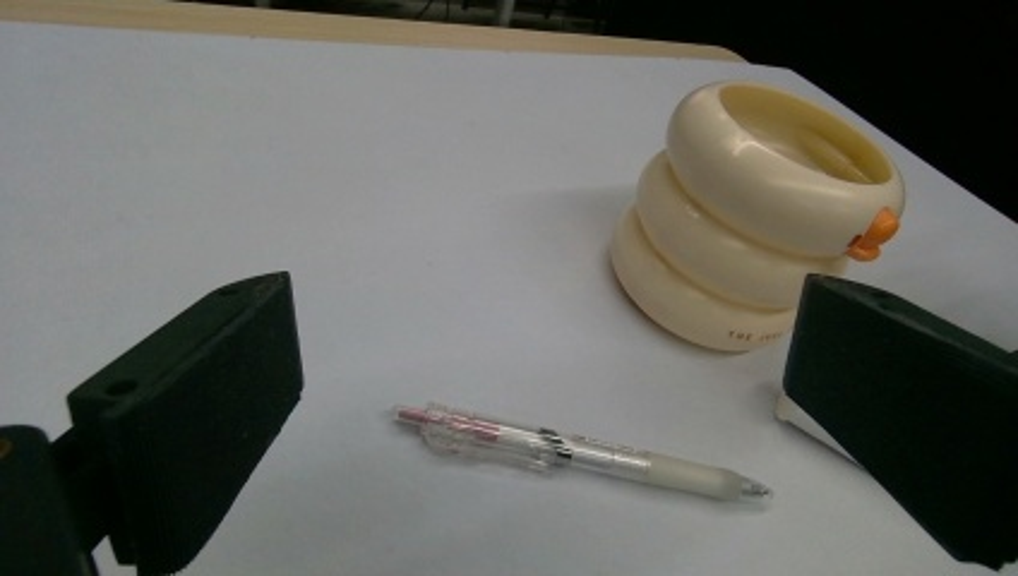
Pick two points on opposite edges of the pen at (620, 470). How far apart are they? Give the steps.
Real size ≈ 14.8 cm
Edges: (393, 419), (758, 502)
Apparent size = √((758 − 393)² + (502 − 419)²) = 374 px
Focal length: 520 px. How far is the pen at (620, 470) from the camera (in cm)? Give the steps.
Depth = focal length × real size / apparent size = 520 × 14.8 / 374 = 20.6 cm
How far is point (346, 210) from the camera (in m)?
0.262
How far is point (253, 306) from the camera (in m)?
0.077
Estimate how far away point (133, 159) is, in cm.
24.8
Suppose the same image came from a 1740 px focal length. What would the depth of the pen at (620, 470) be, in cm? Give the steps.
Depth = focal length × real size / apparent size = 1740 × 14.8 / 374 = 68.9 cm
